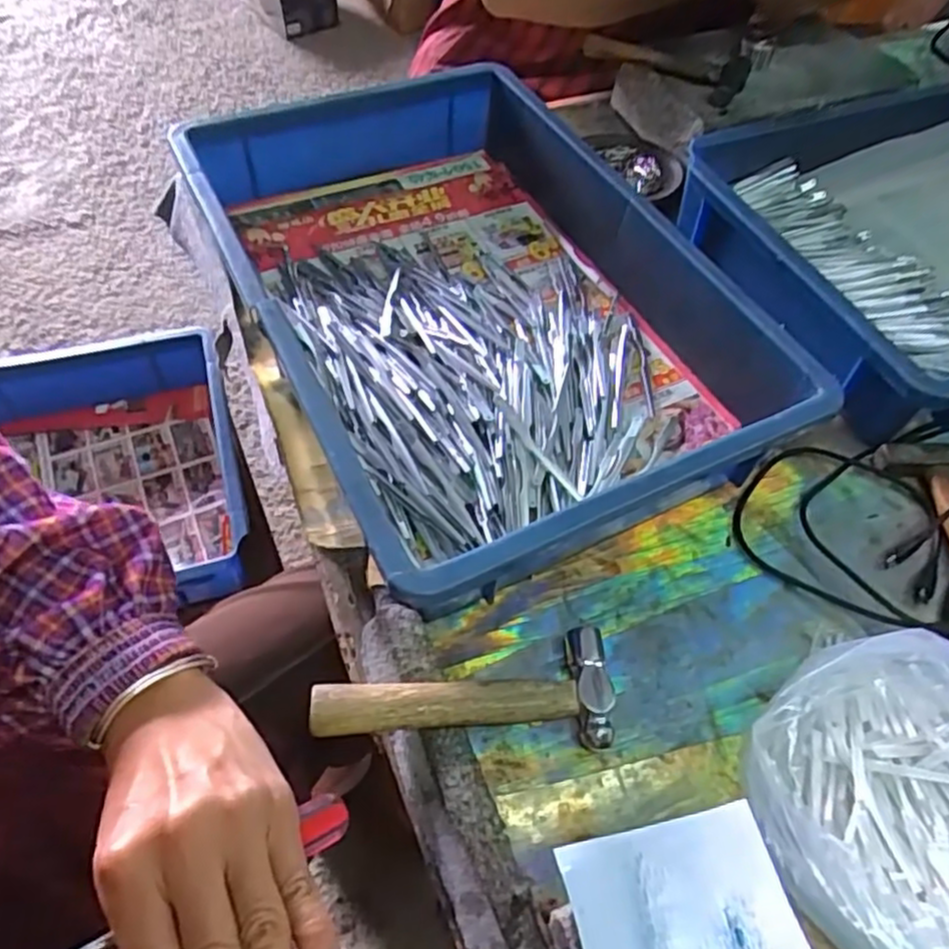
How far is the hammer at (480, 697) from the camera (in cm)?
36.7
